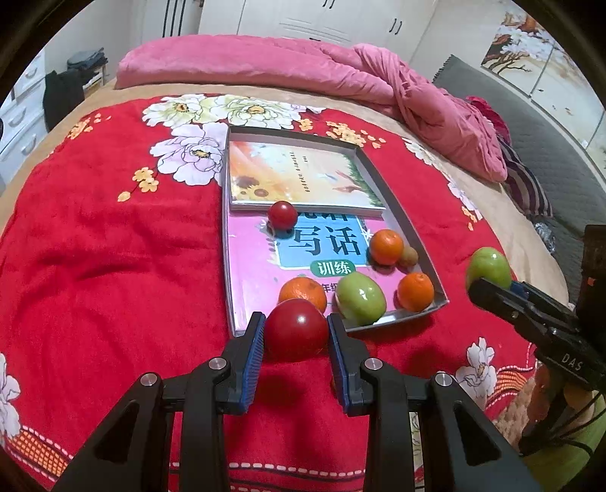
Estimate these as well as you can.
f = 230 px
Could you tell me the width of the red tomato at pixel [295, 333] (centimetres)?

3.0 cm

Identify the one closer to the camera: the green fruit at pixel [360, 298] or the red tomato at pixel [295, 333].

the red tomato

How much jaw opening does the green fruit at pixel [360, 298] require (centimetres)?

4.0 cm

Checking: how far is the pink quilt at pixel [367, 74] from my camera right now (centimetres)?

59.8 cm

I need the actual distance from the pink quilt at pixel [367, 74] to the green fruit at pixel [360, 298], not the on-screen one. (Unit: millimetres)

814 mm

